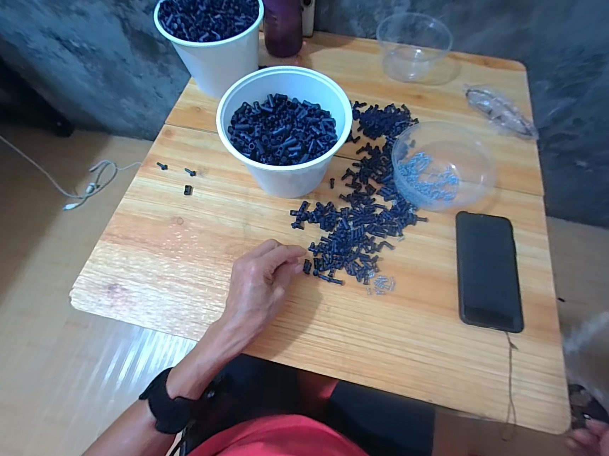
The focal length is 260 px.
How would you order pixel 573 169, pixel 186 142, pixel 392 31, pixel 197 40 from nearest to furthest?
pixel 197 40 < pixel 186 142 < pixel 392 31 < pixel 573 169

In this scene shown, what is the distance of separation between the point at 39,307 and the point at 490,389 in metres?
1.24

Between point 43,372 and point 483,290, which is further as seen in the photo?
point 43,372

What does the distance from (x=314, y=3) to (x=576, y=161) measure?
83.7 centimetres

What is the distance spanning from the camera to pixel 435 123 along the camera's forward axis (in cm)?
47.3

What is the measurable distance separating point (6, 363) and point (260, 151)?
1119 mm

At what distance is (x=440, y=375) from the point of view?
324 millimetres

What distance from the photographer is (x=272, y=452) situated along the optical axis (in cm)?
31.3

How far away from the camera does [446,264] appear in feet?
1.23

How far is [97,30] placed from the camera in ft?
2.29

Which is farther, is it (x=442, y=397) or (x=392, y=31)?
(x=392, y=31)

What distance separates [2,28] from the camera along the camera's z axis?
0.74 meters

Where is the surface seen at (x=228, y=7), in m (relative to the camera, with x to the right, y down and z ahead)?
(-0.118, -0.342, 0.406)

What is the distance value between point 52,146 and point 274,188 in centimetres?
123.6

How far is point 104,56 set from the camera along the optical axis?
0.76 meters

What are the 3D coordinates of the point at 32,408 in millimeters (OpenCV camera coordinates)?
(-791, 524, 762)

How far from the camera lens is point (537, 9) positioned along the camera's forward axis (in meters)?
0.47

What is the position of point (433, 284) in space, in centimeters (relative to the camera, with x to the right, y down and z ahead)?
(17.9, 7.9, 36.3)

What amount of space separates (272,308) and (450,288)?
25.0 centimetres

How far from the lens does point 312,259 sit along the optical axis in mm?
374

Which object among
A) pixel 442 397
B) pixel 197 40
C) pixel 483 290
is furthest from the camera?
pixel 197 40

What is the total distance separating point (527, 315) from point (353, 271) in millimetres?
237
